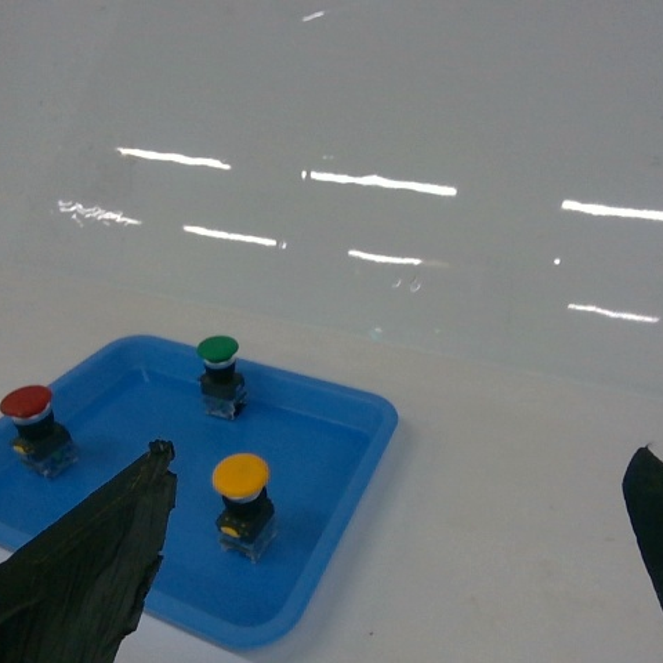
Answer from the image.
Q: Could you tell me the width of the yellow cap @ (x=242, y=475)? Reply in plain English.
A: Close to 3.7 centimeters.
Q: Tell me the distance from the viewpoint to the red button. Reply in plain English.
A: 43.8 centimeters.
Q: Please determine how far apart the red button @ (x=24, y=404) and the yellow cap @ (x=242, y=475) are. Reply in plain English.
A: Somewhere around 20.0 centimeters.
